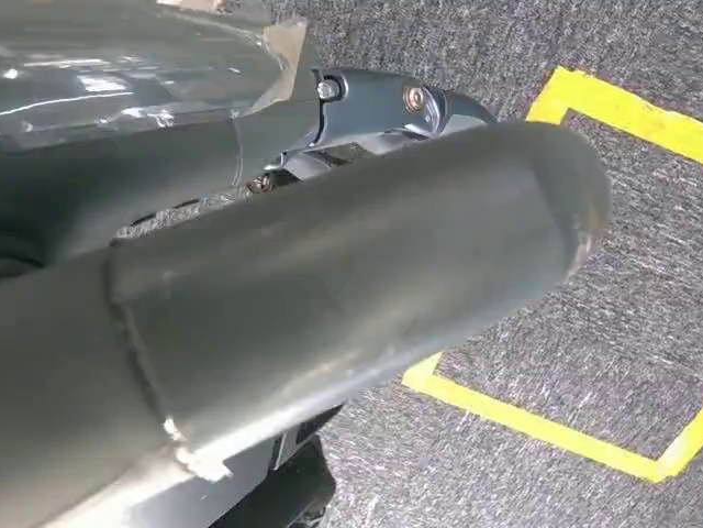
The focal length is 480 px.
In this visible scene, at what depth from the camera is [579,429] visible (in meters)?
0.654

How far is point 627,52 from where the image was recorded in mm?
453

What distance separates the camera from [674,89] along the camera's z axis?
0.455 metres

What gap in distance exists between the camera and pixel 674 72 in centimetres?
44.8

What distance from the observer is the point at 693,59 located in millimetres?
439

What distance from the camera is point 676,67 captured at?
1.464ft

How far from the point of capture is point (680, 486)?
66.4cm

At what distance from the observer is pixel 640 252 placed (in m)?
0.528
